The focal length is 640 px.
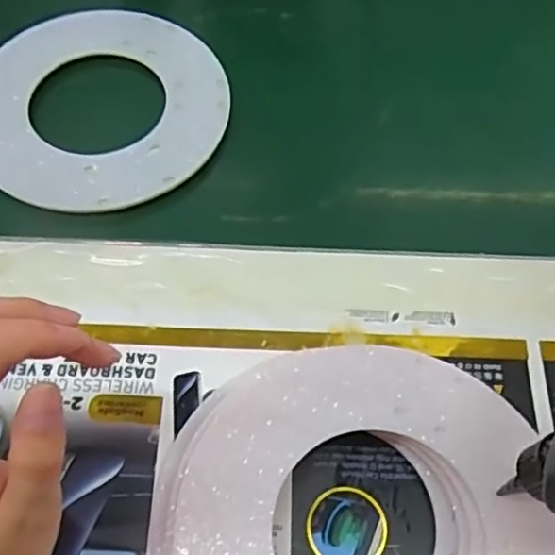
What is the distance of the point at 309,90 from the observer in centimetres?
50.1

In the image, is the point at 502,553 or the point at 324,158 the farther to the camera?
the point at 324,158

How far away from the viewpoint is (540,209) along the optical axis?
1.488 ft

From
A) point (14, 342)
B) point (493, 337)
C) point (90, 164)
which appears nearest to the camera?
point (14, 342)

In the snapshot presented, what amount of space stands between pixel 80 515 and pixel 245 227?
0.707 feet

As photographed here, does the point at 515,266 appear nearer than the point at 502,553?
No

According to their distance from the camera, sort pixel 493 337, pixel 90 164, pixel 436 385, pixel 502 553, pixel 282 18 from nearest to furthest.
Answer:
pixel 502 553 < pixel 436 385 < pixel 493 337 < pixel 90 164 < pixel 282 18

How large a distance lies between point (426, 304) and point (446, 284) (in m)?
0.022

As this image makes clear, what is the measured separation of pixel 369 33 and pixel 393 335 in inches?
10.73

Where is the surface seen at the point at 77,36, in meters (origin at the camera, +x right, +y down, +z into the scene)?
(-0.154, -0.185, 0.502)

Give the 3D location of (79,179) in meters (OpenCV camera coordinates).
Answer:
(-0.137, -0.067, 0.443)

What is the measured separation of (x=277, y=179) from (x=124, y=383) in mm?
184

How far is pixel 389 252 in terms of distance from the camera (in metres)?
0.440

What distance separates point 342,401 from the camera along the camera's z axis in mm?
339

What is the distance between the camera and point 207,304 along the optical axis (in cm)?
40.7

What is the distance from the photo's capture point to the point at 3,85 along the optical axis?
0.474 metres

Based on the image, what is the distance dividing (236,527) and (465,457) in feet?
0.403

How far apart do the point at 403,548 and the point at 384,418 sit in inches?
2.86

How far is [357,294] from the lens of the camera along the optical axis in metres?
0.414

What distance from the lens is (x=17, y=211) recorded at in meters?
0.457

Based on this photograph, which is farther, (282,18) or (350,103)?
(282,18)

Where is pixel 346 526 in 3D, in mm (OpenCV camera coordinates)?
(38, 136, 342)

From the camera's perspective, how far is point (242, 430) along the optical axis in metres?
0.337
